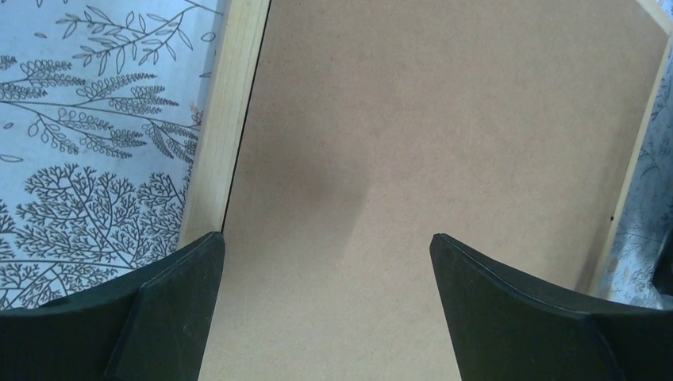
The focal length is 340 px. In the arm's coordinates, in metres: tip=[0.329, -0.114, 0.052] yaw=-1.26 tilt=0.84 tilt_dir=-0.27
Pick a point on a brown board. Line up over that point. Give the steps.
Brown board: at (447, 113)
Where the gripper would land: (294, 215)
Offset right in the picture ≈ 0.105 m
Offset up in the picture ≈ 0.056 m
Picture right, in the arm's axes = (cos(yaw), sin(yaw)) = (cos(-1.26), sin(-1.26)) = (0.306, -0.952)
Picture up, in the arm's axes = (-sin(yaw), cos(yaw)) = (0.952, 0.306)
Move = offset right × picture right + offset up × picture up = 0.105 × (0.306, -0.952) + 0.056 × (0.952, 0.306) = (0.085, -0.083) m
Goal = tip + move = (0.329, -0.114) + (0.085, -0.083) = (0.414, -0.197) m
Distance to move = √(0.085² + (-0.083)²) = 0.119 m
Lined up before moving (within 0.02 m)? 0.119 ≥ 0.02, so no
